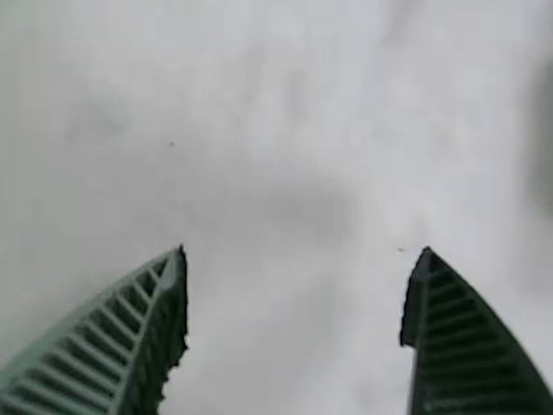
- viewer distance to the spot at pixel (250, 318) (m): 0.140
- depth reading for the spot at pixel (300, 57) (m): 0.129
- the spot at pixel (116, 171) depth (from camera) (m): 0.135
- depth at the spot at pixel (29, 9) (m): 0.128
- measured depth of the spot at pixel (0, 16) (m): 0.129
